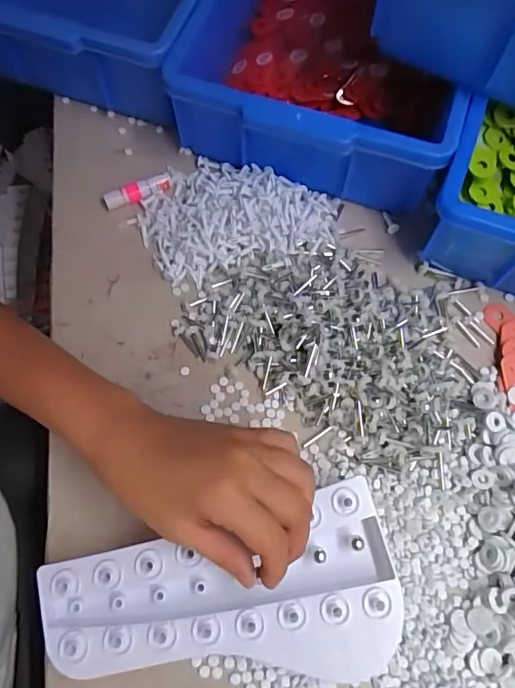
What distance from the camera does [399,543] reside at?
36.1cm

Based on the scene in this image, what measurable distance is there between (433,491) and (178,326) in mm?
243

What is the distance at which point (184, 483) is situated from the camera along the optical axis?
10.86 inches

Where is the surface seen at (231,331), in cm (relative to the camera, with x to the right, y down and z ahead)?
(-2.2, -1.1, 42.0)

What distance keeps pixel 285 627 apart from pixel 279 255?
0.291 metres

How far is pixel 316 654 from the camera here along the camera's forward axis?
31.2cm

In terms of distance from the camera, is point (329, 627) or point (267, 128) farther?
point (267, 128)

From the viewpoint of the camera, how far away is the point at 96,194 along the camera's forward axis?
1.550ft

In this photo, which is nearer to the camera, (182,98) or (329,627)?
(329,627)

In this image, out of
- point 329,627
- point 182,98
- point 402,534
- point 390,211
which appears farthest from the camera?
point 390,211

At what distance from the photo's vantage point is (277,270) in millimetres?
440

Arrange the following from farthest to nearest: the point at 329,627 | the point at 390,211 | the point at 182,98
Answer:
the point at 390,211
the point at 182,98
the point at 329,627

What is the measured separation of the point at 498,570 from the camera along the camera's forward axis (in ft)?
1.144

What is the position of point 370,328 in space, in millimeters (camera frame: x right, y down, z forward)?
(95, -13, 411)

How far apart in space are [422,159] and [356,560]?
0.306 metres

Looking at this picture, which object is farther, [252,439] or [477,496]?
[477,496]

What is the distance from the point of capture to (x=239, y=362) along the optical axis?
414 mm

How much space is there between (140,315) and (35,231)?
21.46 inches

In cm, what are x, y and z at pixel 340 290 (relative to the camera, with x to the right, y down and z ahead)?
(7.0, -4.5, 41.2)

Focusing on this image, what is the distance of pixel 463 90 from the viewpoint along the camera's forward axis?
1.278 feet

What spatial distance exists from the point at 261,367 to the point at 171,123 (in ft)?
0.884

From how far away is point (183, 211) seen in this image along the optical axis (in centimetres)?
45.2

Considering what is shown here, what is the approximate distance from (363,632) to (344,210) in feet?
1.145
